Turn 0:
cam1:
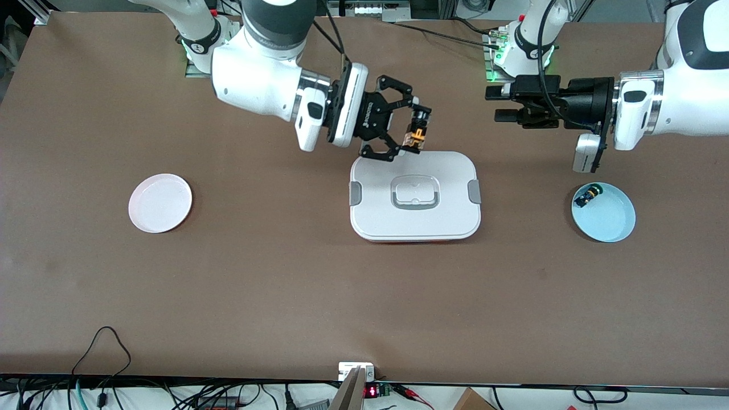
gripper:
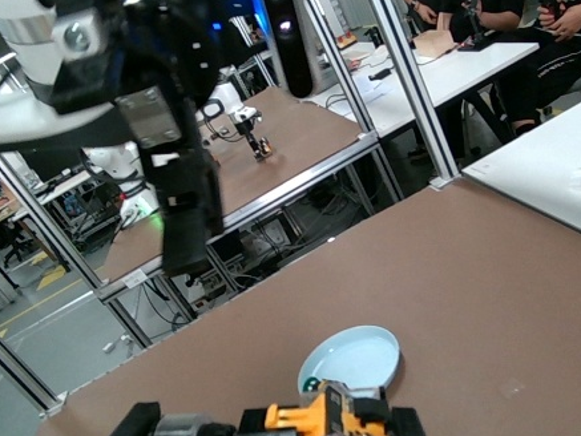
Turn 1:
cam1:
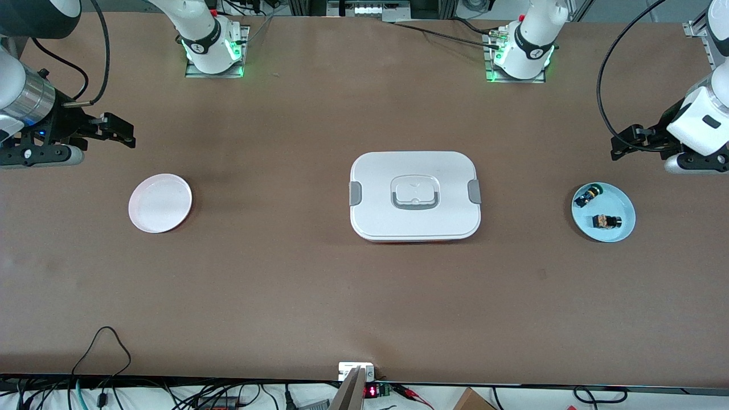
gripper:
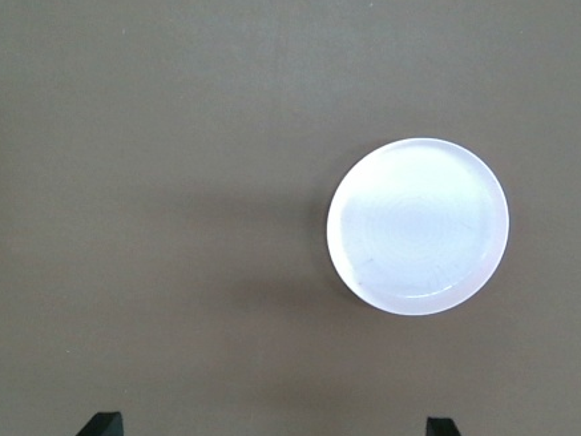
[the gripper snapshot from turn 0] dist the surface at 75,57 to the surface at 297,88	0.129 m
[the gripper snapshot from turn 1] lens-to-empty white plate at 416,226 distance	0.530 m
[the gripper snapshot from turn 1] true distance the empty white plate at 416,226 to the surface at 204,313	0.247 m
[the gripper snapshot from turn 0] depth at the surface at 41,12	0.296 m
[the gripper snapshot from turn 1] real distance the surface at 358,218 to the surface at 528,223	0.180 m
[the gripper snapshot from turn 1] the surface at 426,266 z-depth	0.537 m
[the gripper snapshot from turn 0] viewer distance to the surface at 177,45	0.334 m
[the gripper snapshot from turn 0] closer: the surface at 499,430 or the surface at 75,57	The surface at 75,57
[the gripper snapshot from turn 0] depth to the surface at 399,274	1.056 m
